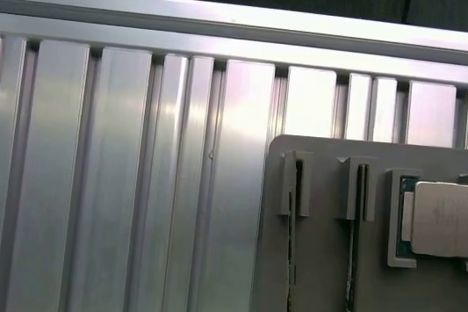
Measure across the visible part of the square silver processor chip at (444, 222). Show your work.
Actual span ≈ 4.3 cm
Edges: (442, 256), (447, 183)
Apparent span = √((447 − 442)² + (256 − 183)²) = 73 px
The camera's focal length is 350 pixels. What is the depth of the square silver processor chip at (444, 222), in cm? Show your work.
Depth = focal length × actual span ÷ apparent span = 350 × 4.3 ÷ 73 = 20.6 cm
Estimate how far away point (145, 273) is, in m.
0.215
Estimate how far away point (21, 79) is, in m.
0.217
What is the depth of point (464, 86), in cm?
22.6
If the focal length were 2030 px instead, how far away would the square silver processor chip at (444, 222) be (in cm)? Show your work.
Depth = focal length × actual span ÷ apparent span = 2030 × 4.3 ÷ 73 = 119.6 cm
